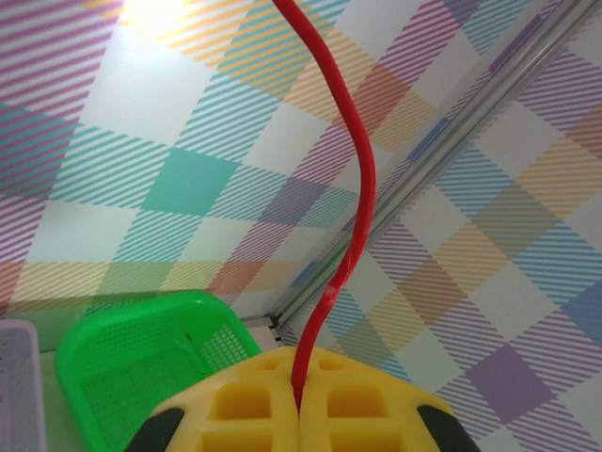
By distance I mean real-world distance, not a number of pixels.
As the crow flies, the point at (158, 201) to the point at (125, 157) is 7.3 cm.
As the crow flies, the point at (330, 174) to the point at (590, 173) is 35.6 cm.
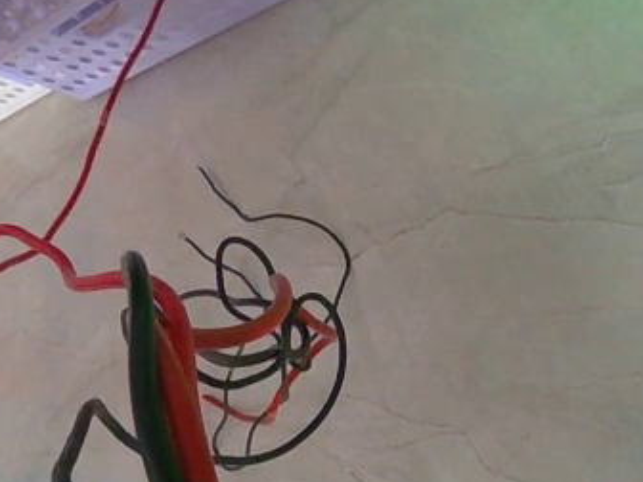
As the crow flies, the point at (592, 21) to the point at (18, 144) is 45.8 cm.
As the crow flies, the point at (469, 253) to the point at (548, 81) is 7.0 cm.
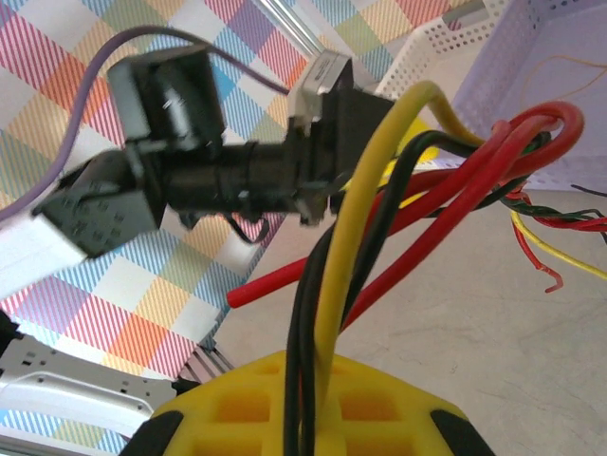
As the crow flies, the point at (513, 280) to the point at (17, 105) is 78.2 cm.
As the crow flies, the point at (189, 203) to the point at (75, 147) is 52.0 cm.
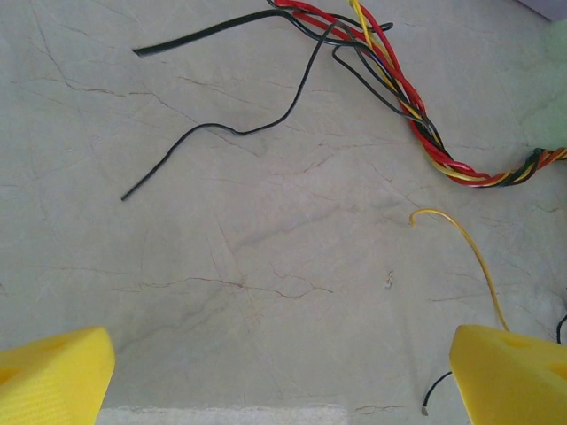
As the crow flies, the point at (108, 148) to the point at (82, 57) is 4.4 cm.
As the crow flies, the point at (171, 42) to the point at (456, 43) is 19.3 cm.
